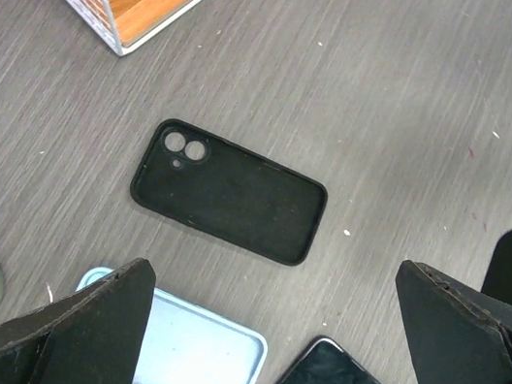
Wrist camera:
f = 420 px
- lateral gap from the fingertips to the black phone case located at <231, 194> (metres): 0.045 to the left
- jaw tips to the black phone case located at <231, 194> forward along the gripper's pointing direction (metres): 0.156
